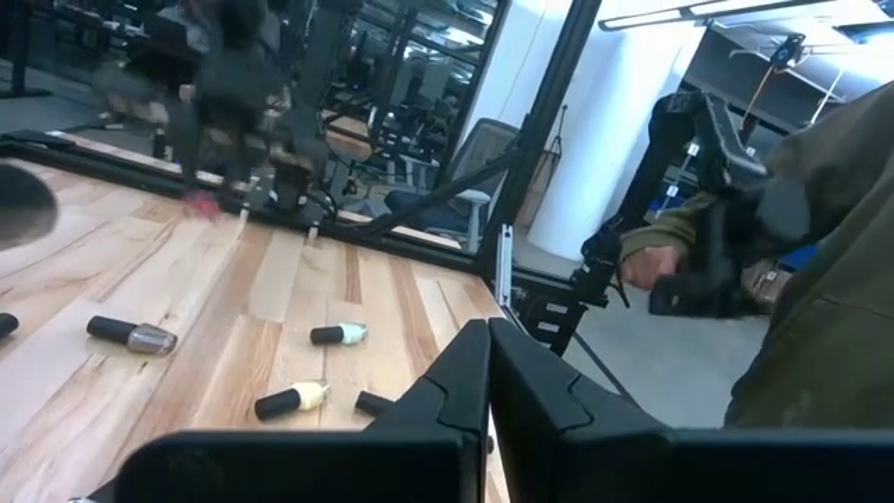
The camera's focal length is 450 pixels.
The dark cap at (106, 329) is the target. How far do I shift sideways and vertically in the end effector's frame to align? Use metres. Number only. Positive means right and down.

(-0.288, 0.123)

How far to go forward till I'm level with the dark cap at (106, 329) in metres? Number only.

0.221

